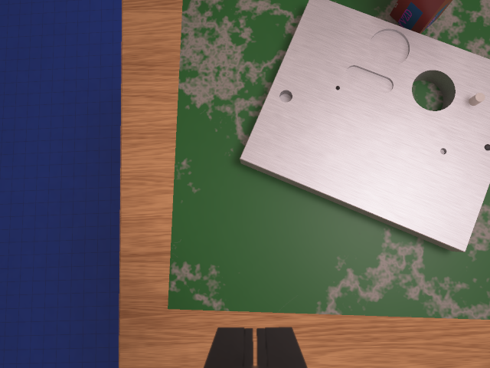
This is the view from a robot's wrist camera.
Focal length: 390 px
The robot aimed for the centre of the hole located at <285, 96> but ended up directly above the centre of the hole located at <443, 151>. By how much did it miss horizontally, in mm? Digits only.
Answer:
149
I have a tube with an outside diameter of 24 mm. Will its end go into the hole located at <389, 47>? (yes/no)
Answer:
yes
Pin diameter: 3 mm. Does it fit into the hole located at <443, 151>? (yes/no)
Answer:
yes
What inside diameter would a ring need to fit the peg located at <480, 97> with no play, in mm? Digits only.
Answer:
8
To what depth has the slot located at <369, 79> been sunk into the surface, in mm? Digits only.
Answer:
3
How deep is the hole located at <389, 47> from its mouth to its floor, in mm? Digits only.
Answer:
3
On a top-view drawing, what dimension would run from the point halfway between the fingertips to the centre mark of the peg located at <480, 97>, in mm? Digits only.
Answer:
247
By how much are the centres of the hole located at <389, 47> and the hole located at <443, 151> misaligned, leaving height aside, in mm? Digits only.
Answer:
108
